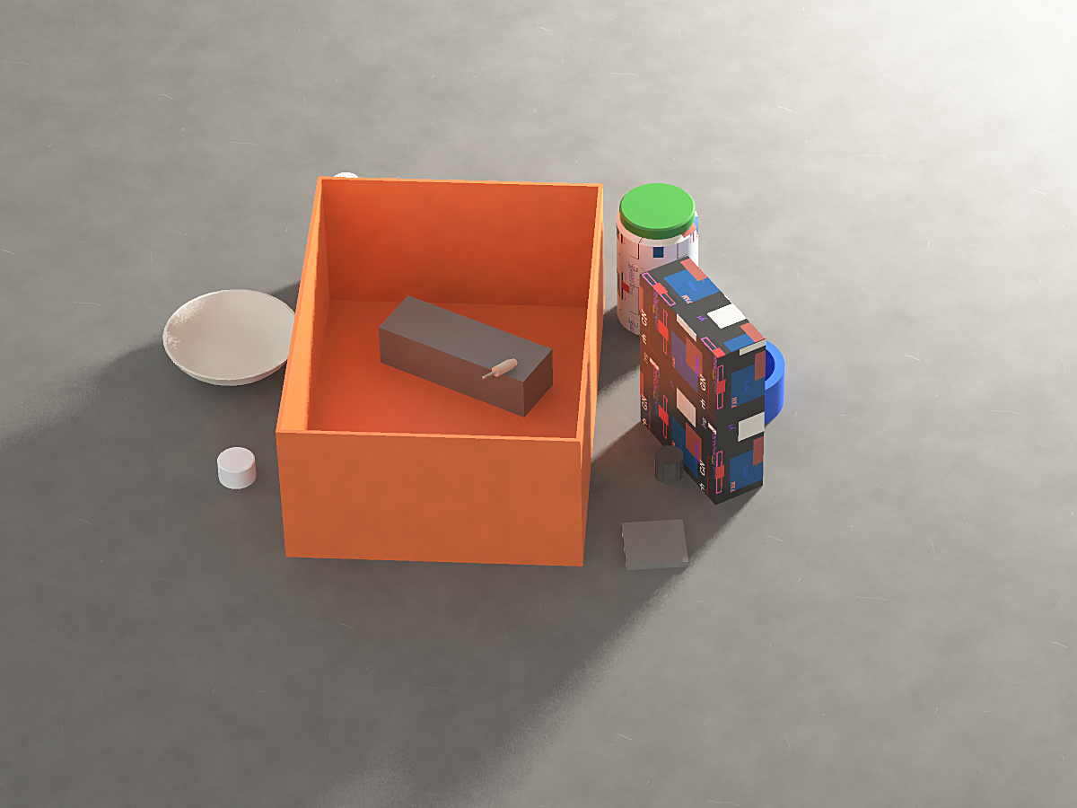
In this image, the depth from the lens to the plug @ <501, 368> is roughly 444 cm.
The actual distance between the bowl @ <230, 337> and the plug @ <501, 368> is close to 32 cm.
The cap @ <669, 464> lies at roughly 438 cm from the camera.
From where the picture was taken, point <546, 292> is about 459 cm away.
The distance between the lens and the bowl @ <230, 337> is 458 cm.
